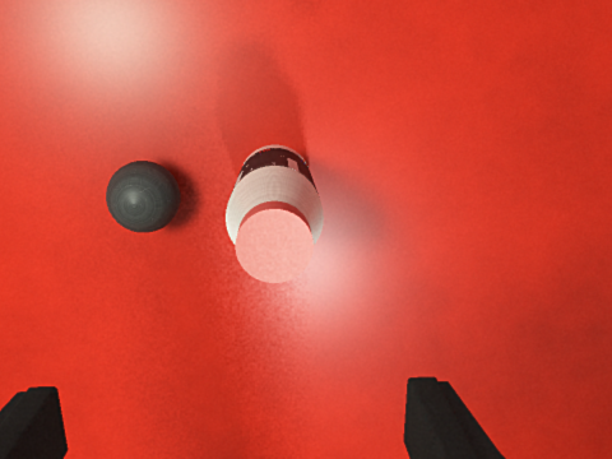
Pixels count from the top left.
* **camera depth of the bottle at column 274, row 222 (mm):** 190
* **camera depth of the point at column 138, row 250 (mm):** 326
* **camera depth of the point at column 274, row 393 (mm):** 363
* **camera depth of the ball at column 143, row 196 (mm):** 274
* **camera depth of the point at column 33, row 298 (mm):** 332
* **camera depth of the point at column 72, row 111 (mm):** 299
